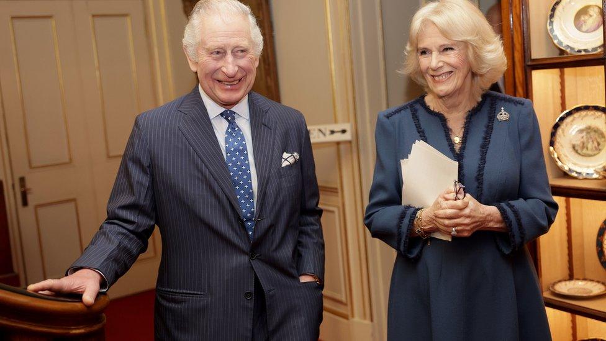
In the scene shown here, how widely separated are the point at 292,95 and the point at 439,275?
237 cm

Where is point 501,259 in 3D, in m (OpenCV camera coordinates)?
(0.59, 0.27, 1.88)

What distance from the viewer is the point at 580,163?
253 cm

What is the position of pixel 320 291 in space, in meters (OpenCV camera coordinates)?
(0.05, 0.37, 1.93)

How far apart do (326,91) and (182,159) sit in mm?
2100

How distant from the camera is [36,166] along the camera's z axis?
16.5 feet

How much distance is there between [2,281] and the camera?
4.70 metres

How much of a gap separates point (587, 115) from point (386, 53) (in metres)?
1.18

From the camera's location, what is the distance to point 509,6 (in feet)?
8.11

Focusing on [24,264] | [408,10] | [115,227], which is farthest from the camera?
[24,264]

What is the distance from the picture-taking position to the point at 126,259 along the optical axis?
1.67 metres

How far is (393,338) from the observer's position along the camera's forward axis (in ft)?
6.56

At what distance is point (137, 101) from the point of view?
17.7 ft

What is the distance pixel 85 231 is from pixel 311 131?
8.59 feet

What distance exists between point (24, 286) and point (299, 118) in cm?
389

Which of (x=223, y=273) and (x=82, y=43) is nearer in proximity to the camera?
(x=223, y=273)

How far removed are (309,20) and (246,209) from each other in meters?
2.26

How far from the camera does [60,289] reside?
136 cm

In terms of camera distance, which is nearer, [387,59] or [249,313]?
[249,313]

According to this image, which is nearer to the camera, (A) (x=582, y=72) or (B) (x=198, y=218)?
(B) (x=198, y=218)

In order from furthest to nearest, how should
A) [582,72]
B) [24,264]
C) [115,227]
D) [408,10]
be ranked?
[24,264] → [408,10] → [582,72] → [115,227]

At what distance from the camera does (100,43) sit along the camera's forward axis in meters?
5.22

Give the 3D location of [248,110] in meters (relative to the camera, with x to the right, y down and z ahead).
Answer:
(-0.16, -0.18, 1.89)
